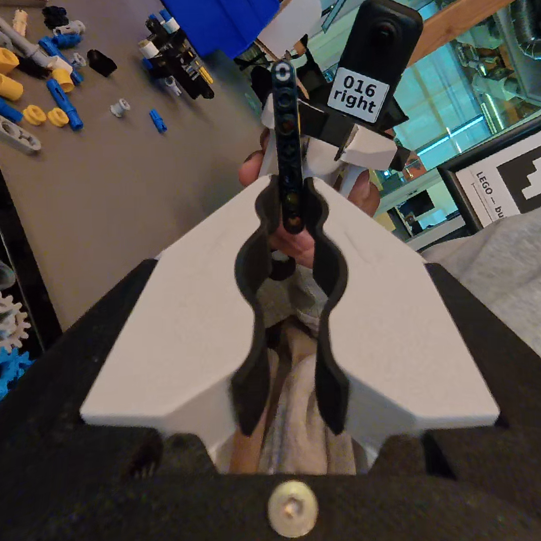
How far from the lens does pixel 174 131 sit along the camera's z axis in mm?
288

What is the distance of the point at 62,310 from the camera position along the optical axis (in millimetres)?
144

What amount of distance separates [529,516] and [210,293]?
6.2 centimetres

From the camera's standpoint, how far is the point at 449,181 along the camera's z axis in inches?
29.60

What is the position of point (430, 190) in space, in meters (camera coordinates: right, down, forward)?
(1.767, -0.891, 4.467)

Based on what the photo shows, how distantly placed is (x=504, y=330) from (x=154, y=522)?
6.4 cm

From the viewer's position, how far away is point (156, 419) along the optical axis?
6.8 cm

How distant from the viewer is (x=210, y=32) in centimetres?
42.5

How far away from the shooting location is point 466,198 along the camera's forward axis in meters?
0.745

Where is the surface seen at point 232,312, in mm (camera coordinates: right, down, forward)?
(-7, 7, 84)

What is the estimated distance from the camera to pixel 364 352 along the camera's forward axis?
75mm

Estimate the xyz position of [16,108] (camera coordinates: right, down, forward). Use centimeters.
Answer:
(-9.9, -6.5, 16.7)

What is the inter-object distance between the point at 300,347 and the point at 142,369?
0.811 feet

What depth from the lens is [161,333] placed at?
81 millimetres

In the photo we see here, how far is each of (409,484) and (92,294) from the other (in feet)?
0.431

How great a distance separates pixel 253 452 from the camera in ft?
0.708
